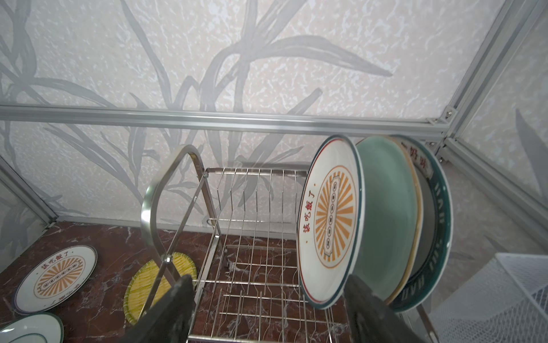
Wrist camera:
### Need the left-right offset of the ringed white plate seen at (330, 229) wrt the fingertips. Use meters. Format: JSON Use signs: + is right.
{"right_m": 0.085}

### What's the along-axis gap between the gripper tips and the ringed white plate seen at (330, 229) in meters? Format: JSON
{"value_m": 0.132}

